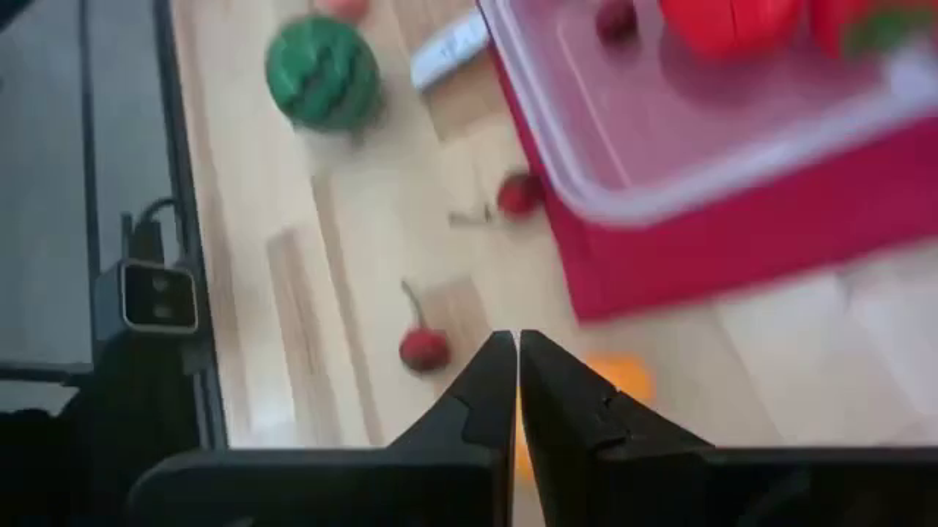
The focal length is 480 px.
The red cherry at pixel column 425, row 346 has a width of 2 cm.
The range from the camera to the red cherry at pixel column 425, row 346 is 22 cm.
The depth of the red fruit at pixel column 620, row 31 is 22 cm.
